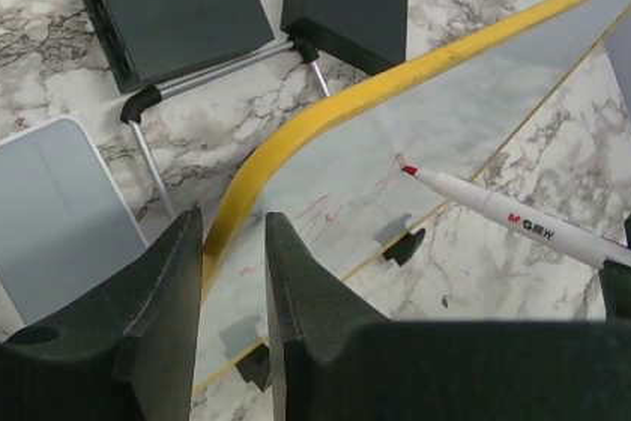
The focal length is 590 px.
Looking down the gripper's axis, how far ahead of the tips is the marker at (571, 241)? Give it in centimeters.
1.4 centimeters
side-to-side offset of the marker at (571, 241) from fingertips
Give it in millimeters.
right 104 millimeters
